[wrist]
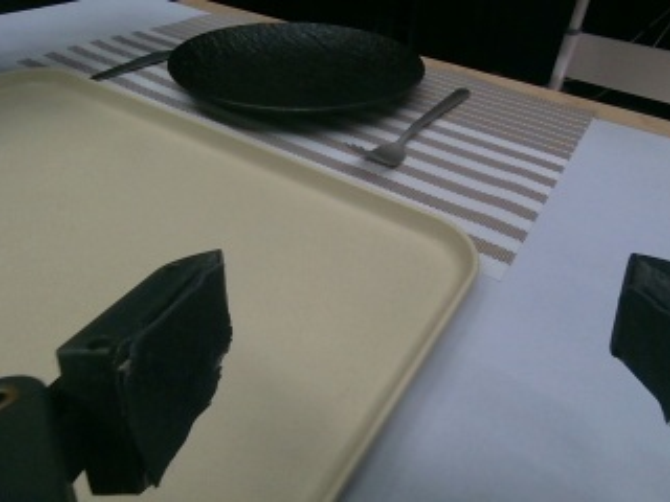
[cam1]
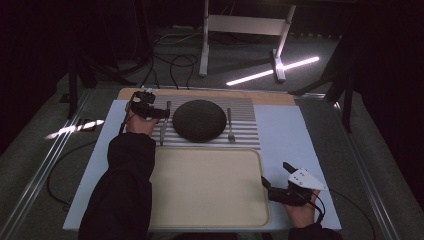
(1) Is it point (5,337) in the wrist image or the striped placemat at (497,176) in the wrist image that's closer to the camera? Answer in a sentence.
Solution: Point (5,337) in the wrist image sits closer.
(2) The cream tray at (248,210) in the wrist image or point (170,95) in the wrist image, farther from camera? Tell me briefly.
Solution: Point (170,95) in the wrist image.
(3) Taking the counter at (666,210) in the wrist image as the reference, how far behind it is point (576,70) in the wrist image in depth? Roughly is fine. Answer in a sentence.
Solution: It's 122 cm farther away.
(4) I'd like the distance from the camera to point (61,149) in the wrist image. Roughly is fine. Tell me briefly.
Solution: Depth: 30 cm.
